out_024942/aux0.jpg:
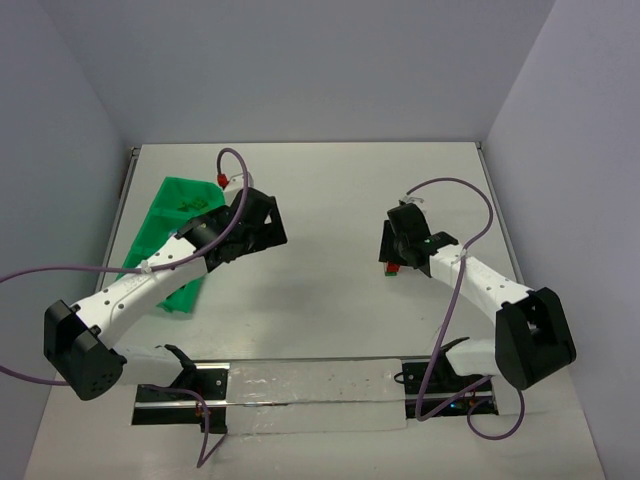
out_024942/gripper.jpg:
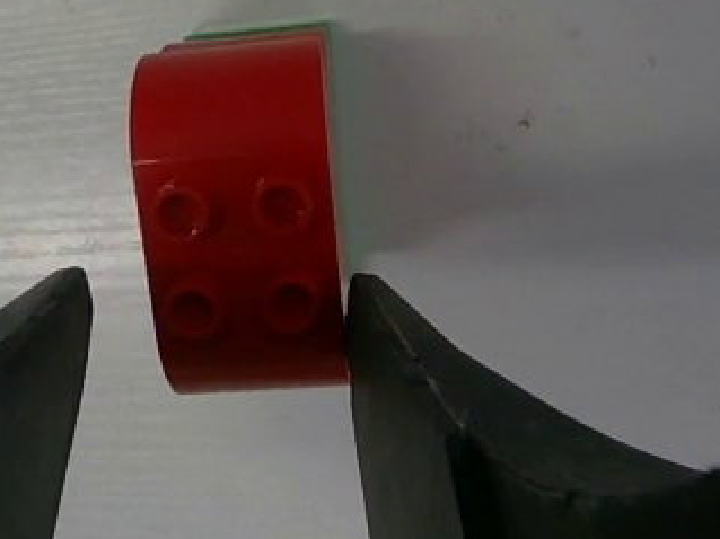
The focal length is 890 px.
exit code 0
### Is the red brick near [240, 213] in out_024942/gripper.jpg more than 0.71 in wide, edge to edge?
yep

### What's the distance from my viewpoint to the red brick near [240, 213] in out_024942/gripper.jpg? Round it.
6 in

